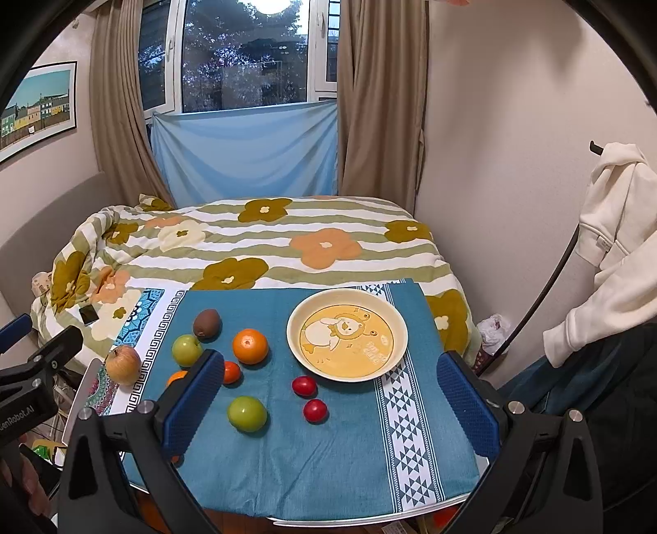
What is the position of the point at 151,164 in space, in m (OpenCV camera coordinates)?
(-1.205, -0.794, 1.264)

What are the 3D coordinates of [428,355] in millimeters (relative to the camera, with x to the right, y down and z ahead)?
(170, 126, 395)

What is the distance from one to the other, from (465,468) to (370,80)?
161.1 cm

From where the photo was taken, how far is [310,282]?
0.85 metres

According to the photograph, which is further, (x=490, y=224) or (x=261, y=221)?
(x=261, y=221)

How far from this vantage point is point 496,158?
2.359 feet

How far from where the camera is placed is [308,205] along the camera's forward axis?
126.6 centimetres

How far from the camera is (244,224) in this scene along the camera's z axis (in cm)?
115.3

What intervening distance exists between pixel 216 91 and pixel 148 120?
1.742 ft

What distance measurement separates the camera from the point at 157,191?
1.41 m

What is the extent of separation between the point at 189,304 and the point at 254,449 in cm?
34.0

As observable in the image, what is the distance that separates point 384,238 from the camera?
3.486 ft

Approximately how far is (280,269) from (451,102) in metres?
1.14

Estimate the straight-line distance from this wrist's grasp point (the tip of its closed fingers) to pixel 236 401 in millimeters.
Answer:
237

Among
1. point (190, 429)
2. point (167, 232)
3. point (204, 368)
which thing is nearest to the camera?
point (190, 429)

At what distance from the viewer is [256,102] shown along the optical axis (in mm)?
1245

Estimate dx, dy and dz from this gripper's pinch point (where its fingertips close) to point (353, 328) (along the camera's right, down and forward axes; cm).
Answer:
(4.2, 4.8, 31.6)

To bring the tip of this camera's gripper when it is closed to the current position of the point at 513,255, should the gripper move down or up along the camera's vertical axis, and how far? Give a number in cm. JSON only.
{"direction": "up", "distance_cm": 12.6}

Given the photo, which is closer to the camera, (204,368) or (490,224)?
(204,368)

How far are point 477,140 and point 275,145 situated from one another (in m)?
1.18

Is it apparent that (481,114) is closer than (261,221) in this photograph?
Yes

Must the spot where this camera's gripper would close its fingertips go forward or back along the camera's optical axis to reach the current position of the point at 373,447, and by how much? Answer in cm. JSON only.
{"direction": "forward", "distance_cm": 15.3}

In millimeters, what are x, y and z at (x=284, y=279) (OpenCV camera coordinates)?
(-151, -4, 850)

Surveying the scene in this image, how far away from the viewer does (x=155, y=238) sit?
101.4 cm

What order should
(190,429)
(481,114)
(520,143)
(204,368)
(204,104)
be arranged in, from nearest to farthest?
(190,429), (204,368), (520,143), (481,114), (204,104)

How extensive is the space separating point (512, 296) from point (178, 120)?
204.1 cm

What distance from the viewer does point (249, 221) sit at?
1175 millimetres
